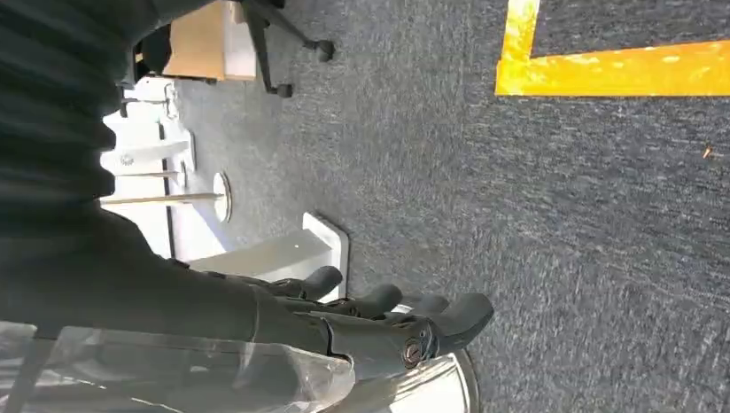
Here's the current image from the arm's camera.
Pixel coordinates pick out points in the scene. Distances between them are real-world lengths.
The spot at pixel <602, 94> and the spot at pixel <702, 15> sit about 128mm from each other.
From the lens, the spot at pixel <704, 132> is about 447mm away.
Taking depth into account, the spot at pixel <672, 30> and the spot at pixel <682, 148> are 145mm apart.
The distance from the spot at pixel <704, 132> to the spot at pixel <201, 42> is 1733mm.
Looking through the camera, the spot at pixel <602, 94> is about 536mm away.
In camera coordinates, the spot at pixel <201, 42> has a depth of 1638mm.
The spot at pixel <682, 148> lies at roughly 465mm from the camera.
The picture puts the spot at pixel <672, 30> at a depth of 464mm.
